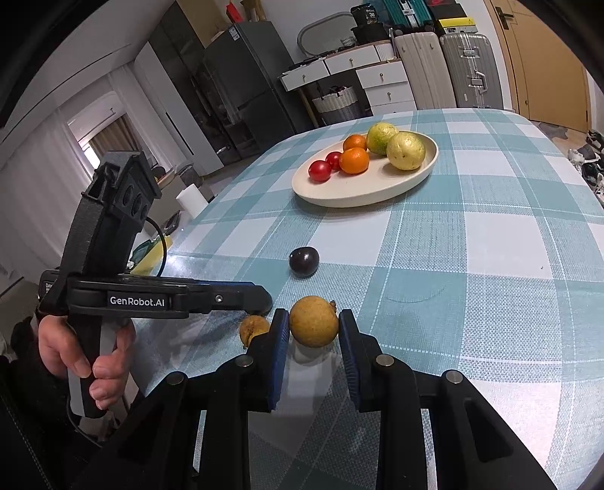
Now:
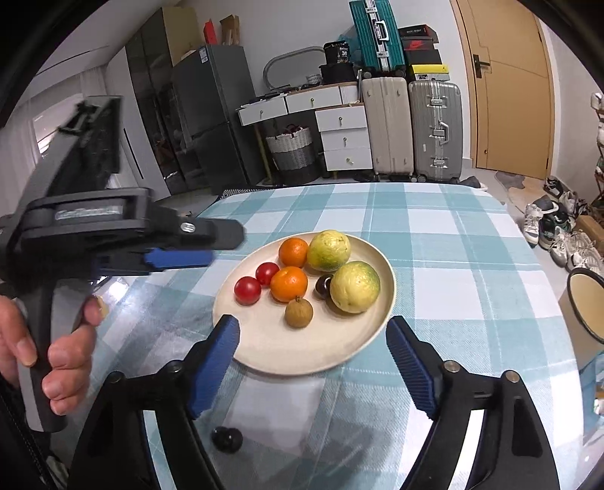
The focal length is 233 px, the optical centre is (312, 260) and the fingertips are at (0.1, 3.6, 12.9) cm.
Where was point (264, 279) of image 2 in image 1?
[333, 162]
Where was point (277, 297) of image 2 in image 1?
[345, 170]
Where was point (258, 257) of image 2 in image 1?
[325, 150]
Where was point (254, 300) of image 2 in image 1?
[326, 177]
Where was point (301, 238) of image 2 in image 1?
[360, 134]
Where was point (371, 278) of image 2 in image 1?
[417, 138]
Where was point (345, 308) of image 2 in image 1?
[401, 165]
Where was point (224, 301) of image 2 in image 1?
[300, 182]
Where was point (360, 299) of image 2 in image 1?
[411, 150]
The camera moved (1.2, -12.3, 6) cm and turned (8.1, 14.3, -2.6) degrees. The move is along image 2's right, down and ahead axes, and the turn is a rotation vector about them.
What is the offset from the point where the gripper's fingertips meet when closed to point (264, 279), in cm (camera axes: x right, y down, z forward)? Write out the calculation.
Match in image 1: (333, 162)
Lens distortion: too large to triangulate
Depth by eye: about 27.6 cm
Right of the camera: about -5.9 cm
Down from the camera: about 2.2 cm
From the fingertips = (right, down, depth) - fingertips = (-5.9, 2.2, 27.6) - (0.1, 3.6, 12.9) = (-6.0, -1.4, 14.7) cm
Would the fingertips close on that exact spot? no
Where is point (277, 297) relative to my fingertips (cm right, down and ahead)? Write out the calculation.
Match in image 1: (345, 170)
Lens distortion: too large to triangulate
Depth by eye: about 25.4 cm
Right of the camera: about -4.0 cm
Down from the camera: about 4.1 cm
From the fingertips = (right, down, depth) - fingertips = (-4.0, 4.1, 25.4) - (0.1, 3.6, 12.9) = (-4.1, 0.5, 12.5) cm
Would the fingertips close on that exact spot? no
